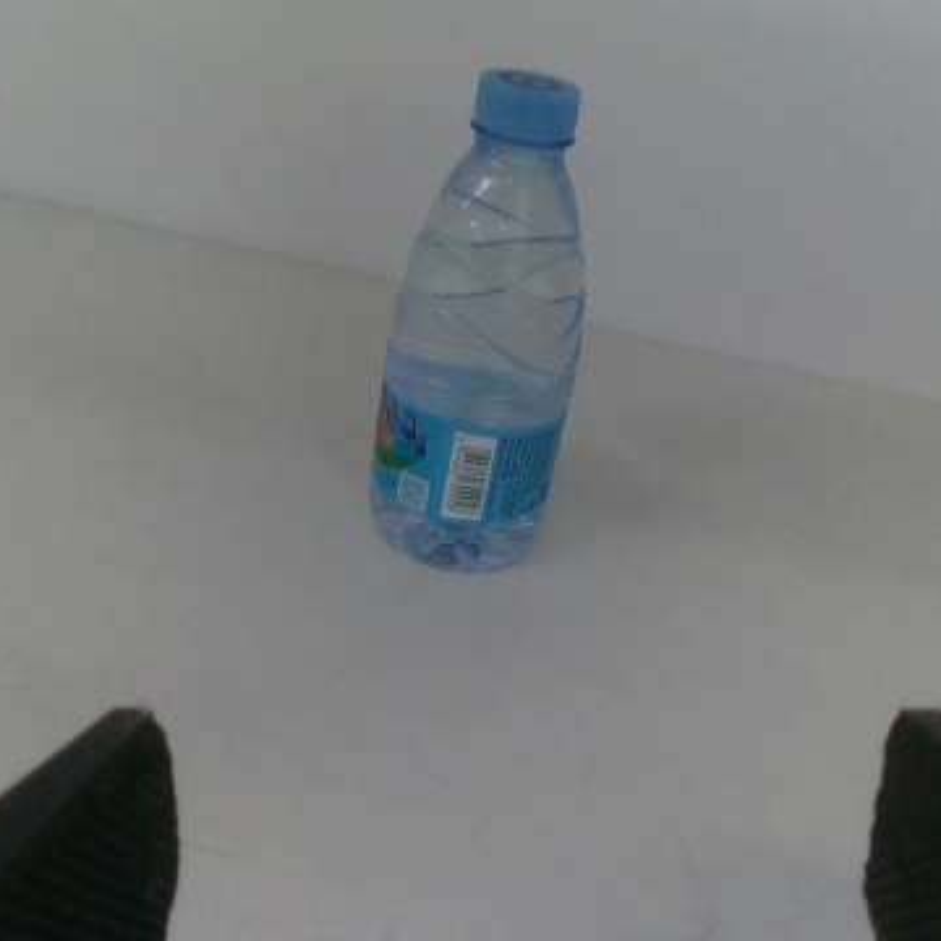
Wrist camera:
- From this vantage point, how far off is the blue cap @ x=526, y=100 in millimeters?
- 350 millimetres
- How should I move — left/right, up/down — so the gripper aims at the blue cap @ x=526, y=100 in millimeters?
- 10 millimetres right and 55 millimetres up
